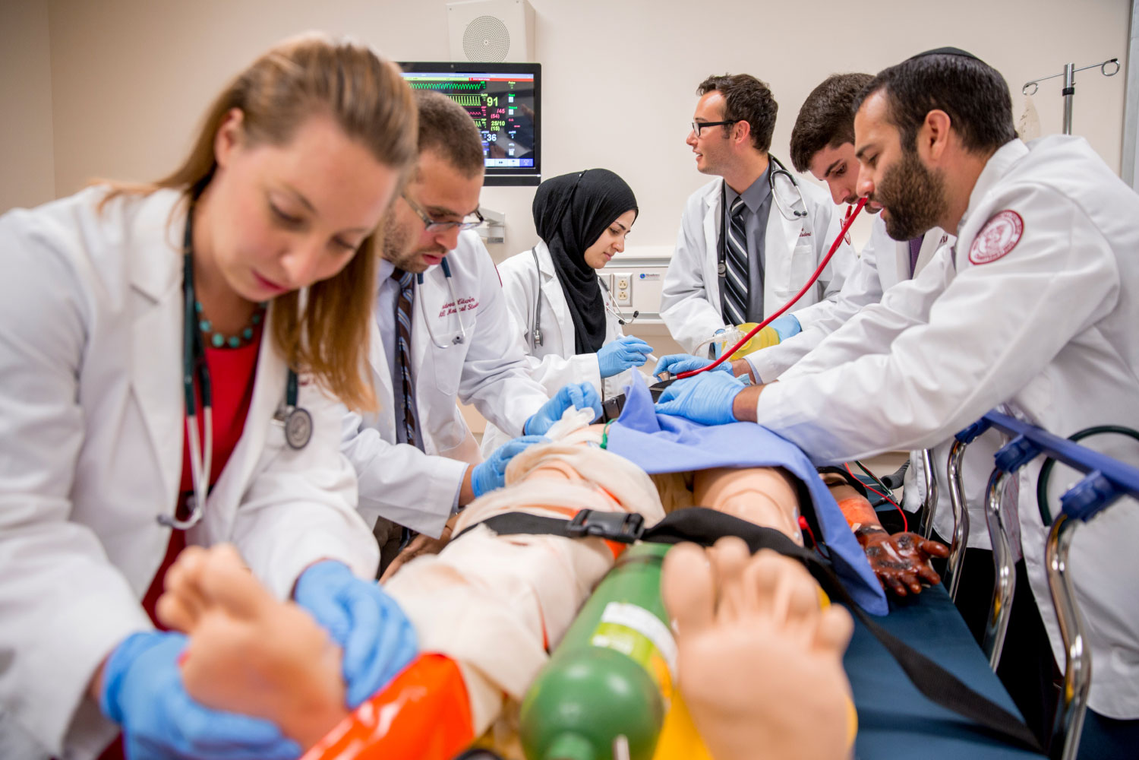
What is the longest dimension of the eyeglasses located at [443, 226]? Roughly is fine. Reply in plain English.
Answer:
Taking its longest dimension, the eyeglasses located at [443, 226] measures about 15 centimetres.
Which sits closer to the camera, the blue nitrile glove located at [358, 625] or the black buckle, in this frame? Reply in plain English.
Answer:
Of the blue nitrile glove located at [358, 625] and the black buckle, the lower depth value goes to the blue nitrile glove.
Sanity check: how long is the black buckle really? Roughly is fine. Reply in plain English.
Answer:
Lengthwise, the black buckle comes in at around 9 centimetres.
